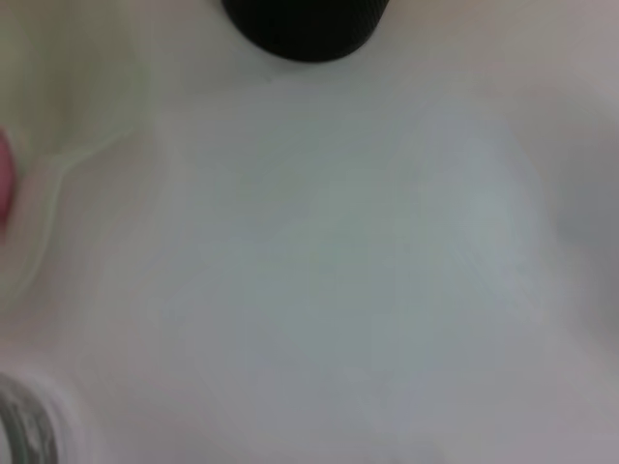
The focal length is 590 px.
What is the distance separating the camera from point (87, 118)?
244 millimetres

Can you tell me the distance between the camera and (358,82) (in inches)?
10.85

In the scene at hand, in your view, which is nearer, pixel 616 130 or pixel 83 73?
pixel 83 73

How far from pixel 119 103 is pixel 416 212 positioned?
136 millimetres

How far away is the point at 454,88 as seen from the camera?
0.936 ft

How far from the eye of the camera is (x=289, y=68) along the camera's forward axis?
27.0 cm

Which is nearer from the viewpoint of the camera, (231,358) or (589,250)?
(231,358)

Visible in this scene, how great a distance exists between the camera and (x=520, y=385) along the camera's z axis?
0.818 ft

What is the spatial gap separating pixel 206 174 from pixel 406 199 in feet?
0.291

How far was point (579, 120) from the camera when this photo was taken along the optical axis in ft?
0.966

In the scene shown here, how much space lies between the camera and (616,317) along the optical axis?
0.877ft

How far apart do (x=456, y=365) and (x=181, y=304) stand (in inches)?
4.56

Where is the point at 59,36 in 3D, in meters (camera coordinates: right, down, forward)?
(-0.103, -0.084, 0.251)

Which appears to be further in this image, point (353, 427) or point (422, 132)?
point (422, 132)

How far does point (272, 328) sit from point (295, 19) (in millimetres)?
129

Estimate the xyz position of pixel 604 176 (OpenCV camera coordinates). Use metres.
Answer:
(0.146, -0.028, 0.288)

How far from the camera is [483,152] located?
27.8cm

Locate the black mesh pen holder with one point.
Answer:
(305, 23)
